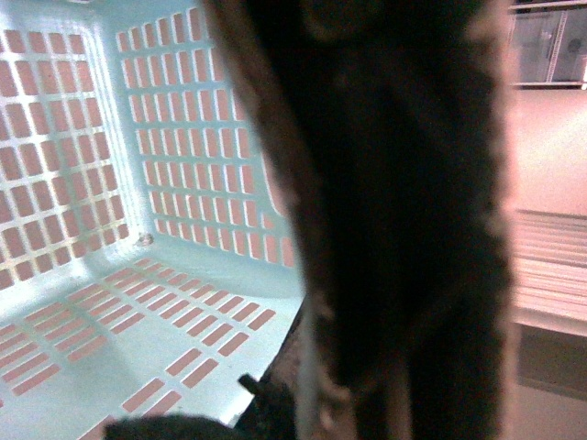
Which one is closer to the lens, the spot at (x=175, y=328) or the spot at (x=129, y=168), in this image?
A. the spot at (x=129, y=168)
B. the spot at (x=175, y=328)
B
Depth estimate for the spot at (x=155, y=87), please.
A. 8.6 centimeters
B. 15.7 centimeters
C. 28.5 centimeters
C
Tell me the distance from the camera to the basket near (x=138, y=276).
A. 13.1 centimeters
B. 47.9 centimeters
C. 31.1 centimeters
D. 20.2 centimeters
C
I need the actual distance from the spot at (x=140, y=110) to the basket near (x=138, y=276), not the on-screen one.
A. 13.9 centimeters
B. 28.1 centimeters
A
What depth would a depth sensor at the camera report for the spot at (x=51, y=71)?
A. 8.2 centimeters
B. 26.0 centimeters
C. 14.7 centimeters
B
